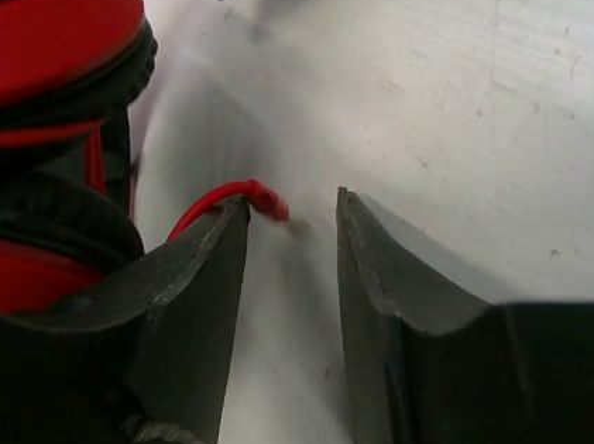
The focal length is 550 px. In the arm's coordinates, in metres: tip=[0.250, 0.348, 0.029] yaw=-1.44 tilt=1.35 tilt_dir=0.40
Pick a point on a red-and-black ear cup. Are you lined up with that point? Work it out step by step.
Red-and-black ear cup: pixel (37, 210)
Going straight down, the gripper lands at: (291, 206)
Error right in the image ≈ -0.003 m
Error up in the image ≈ -0.011 m
Image right, in the arm's axes = (cos(yaw), sin(yaw)) = (cos(-1.44), sin(-1.44)) = (0.130, -0.991)
Image up, in the arm's axes = (-sin(yaw), cos(yaw)) = (0.991, 0.130)
Move = error right × image right + error up × image up = -0.003 × (0.130, -0.991) + (-0.011) × (0.991, 0.130) = (-0.011, 0.002) m
New position = tip + move = (0.250, 0.348) + (-0.011, 0.002) = (0.239, 0.350) m
Length of the move = √((-0.011)² + 0.002²) = 0.011 m
Lined up (within 0.02 m)? 0.011 < 0.02, so yes
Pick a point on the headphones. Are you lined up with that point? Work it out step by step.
Headphones: pixel (9, 44)
Going straight down, the gripper lands at: (291, 206)
Error right in the image ≈ 0.009 m, after correcting for the viewing angle (in raw pixels, the point is left of the landing spot)
Error up in the image ≈ 0.017 m
Image right, in the arm's axes = (cos(yaw), sin(yaw)) = (cos(-1.44), sin(-1.44)) = (0.130, -0.991)
Image up, in the arm's axes = (-sin(yaw), cos(yaw)) = (0.991, 0.130)
Move = error right × image right + error up × image up = 0.009 × (0.130, -0.991) + 0.017 × (0.991, 0.130) = (0.018, -0.007) m
New position = tip + move = (0.250, 0.348) + (0.018, -0.007) = (0.268, 0.341) m
Length of the move = √(0.018² + (-0.007)²) = 0.019 m
Lined up (within 0.02 m)? 0.019 < 0.02, so yes
